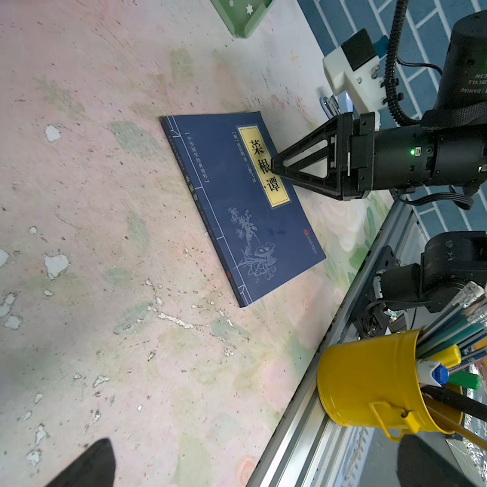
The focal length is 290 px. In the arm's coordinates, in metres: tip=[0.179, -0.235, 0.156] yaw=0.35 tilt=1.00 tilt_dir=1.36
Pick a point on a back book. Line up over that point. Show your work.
Back book: at (264, 240)
Where the gripper would land: (114, 419)
Offset right in the picture ≈ 0.133 m
Offset up in the picture ≈ 0.163 m
Picture right, in the arm's axes = (cos(yaw), sin(yaw)) = (cos(0.35), sin(0.35)) = (0.939, 0.343)
Picture up, in the arm's axes = (-sin(yaw), cos(yaw)) = (-0.343, 0.939)
Move = offset right × picture right + offset up × picture up = 0.133 × (0.939, 0.343) + 0.163 × (-0.343, 0.939) = (0.069, 0.199) m
Goal = tip + move = (0.179, -0.235) + (0.069, 0.199) = (0.248, -0.036) m
Distance to move = √(0.069² + 0.199²) = 0.211 m
Lined up already (within 0.02 m)? 0.211 ≥ 0.02, so no
